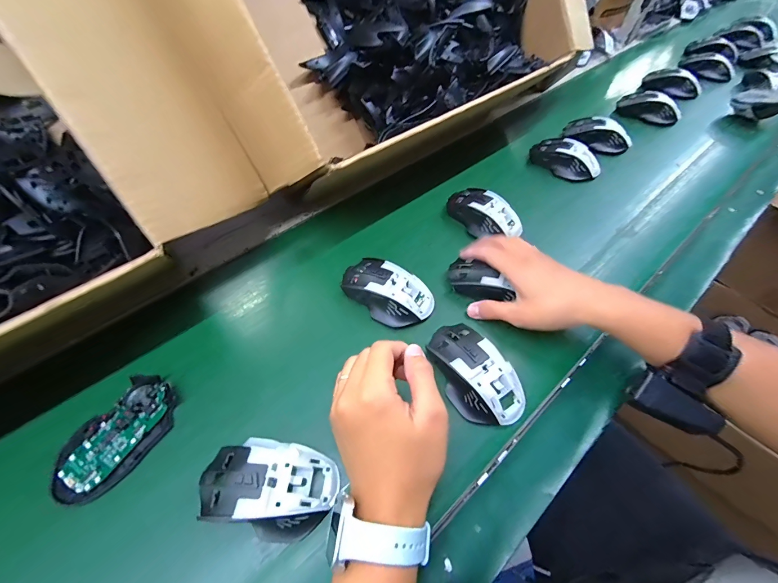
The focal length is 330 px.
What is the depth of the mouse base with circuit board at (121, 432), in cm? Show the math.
Edge pixels: (54, 500), (171, 385)
Physical span ≈ 15.5 cm
Span in the image = √((171 - 54)² + (500 - 385)²) = 164 px
Distance from the camera = focal length · physical span / span in the image = 330 · 15.5 / 164 = 31.2 cm
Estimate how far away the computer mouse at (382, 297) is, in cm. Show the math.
Edge pixels: (346, 269), (428, 317)
Physical span ≈ 11.5 cm
Span in the image = √((428 - 346)² + (317 - 269)²) = 95 px
Distance from the camera = focal length · physical span / span in the image = 330 · 11.5 / 95 = 39.9 cm
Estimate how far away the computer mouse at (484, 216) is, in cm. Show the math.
Edge pixels: (447, 213), (516, 213)
Physical span ≈ 10.1 cm
Span in the image = 516 - 447 = 69 px
Distance from the camera = focal length · physical span / span in the image = 330 · 10.1 / 69 = 48.3 cm
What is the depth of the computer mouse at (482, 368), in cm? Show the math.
Edge pixels: (440, 328), (512, 424)
Physical span ≈ 12.7 cm
Span in the image = √((512 - 440)² + (424 - 328)²) = 120 px
Distance from the camera = focal length · physical span / span in the image = 330 · 12.7 / 120 = 34.9 cm
